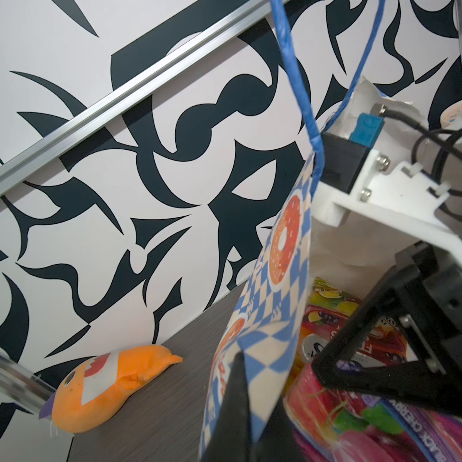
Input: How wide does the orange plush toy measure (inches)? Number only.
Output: 3.7
